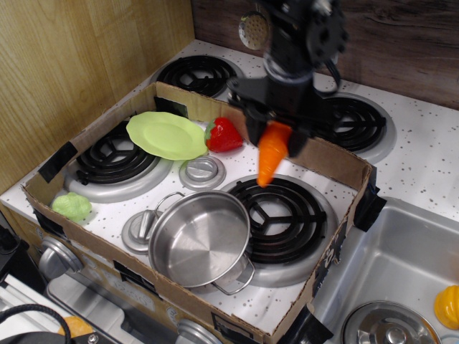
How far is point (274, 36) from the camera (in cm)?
30.8
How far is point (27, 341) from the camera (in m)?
0.270
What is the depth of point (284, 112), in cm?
36.2
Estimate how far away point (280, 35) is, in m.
0.302
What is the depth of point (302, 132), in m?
0.372
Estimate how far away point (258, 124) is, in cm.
39.1
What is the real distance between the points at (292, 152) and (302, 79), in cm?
9.9
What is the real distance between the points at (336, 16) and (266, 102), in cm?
10.1
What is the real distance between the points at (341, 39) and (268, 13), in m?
0.054
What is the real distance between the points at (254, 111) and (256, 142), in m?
0.045
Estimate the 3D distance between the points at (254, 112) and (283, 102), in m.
0.034
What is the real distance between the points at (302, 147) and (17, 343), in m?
0.265
